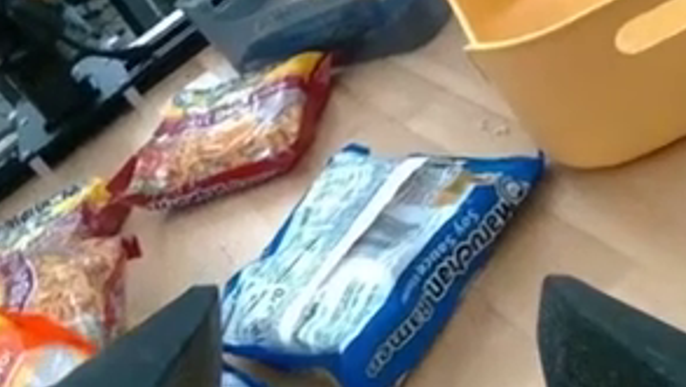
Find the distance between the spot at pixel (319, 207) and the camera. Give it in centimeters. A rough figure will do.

The camera is 35 centimeters from the spot at pixel (319, 207).

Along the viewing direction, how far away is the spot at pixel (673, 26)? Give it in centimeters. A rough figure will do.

It's roughly 28 centimeters from the lens.

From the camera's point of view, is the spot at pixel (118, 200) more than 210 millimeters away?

Yes.

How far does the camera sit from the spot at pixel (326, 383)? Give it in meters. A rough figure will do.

About 0.30 meters.

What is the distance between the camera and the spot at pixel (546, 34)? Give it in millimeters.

Around 265 millimeters.

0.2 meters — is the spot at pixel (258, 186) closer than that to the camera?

No.

